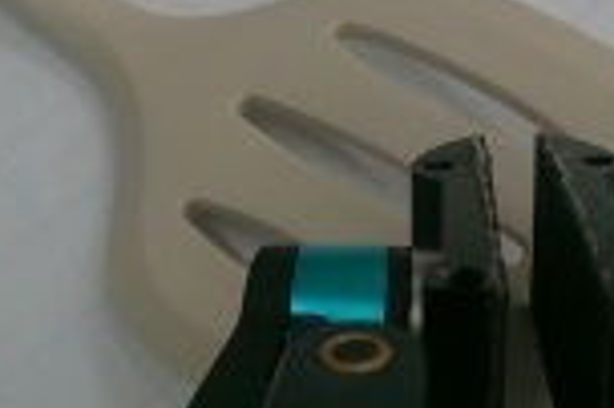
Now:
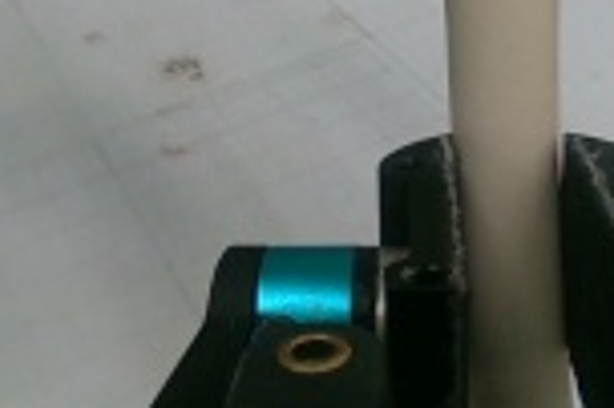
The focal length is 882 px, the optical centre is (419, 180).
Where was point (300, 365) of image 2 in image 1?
on the gripper
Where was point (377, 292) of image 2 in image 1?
on the gripper
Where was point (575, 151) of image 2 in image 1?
on the gripper
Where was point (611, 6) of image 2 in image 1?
out of view
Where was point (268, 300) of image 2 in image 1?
on the gripper
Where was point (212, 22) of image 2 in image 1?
out of view
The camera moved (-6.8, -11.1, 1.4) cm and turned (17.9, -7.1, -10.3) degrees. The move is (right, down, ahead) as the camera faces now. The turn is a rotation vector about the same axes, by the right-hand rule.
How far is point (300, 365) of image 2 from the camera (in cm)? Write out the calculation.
Same point in image 1: it moves with the camera, so can't triangulate
Depth by eye ~ 6.6 cm
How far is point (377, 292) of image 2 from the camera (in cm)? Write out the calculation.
Same point in image 1: it moves with the camera, so can't triangulate
Depth by eye ~ 8.1 cm
